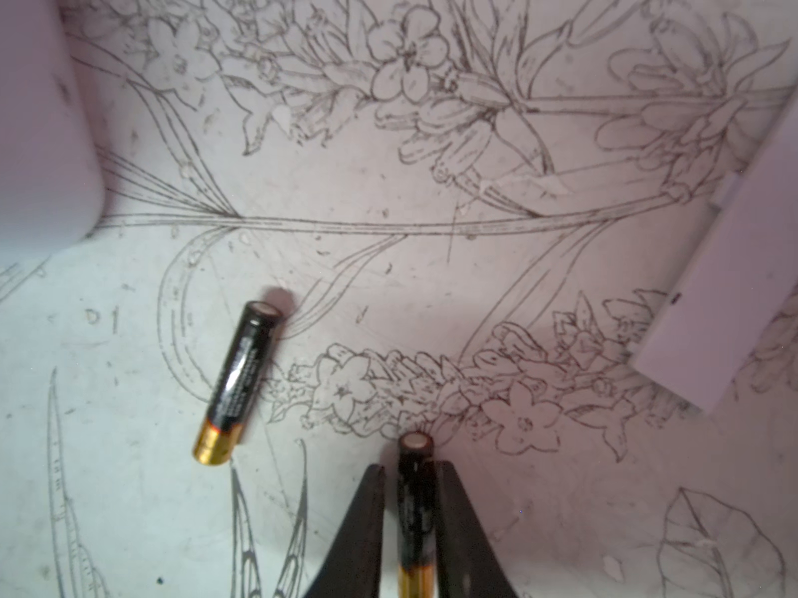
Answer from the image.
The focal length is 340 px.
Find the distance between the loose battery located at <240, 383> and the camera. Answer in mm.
90mm
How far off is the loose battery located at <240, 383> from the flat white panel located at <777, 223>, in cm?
14.2cm
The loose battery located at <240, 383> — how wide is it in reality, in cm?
1.1cm
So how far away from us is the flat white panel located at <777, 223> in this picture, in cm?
8.4cm
